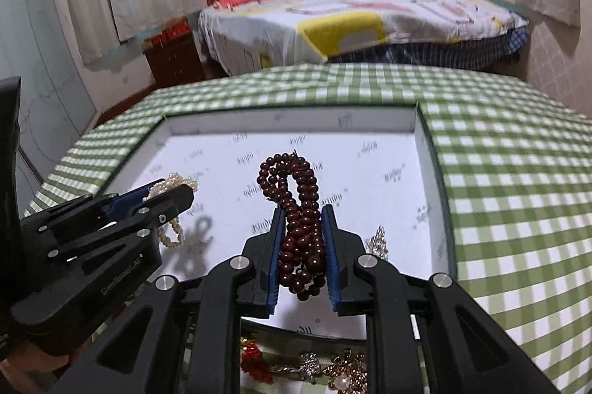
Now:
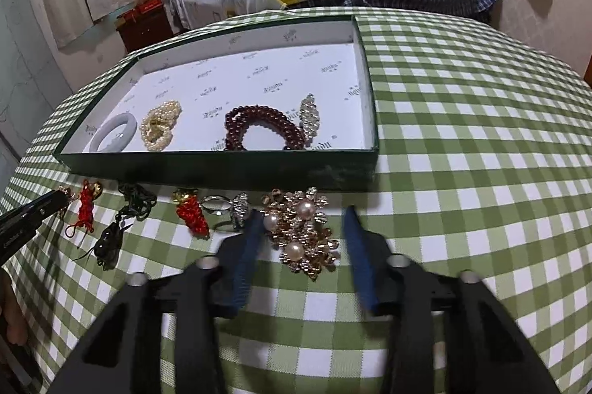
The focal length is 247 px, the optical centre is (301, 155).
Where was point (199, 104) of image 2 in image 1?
[243, 209]
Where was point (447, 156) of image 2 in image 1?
[504, 295]
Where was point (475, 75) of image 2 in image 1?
[533, 176]
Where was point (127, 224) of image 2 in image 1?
hidden
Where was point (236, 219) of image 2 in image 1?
[305, 375]
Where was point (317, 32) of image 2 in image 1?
[376, 120]
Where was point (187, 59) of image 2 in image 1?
[222, 130]
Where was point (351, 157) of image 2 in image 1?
hidden
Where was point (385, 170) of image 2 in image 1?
hidden
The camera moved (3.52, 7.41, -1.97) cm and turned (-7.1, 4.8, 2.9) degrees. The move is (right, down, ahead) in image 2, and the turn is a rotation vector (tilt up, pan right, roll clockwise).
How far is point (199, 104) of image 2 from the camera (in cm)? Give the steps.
Match in image 1: (243, 209)
Lens distortion: too large to triangulate
Estimated depth ≈ 22.5 cm
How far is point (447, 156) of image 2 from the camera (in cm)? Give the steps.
Match in image 1: (504, 295)
Lens distortion: too large to triangulate
Estimated depth ≈ 14.5 cm
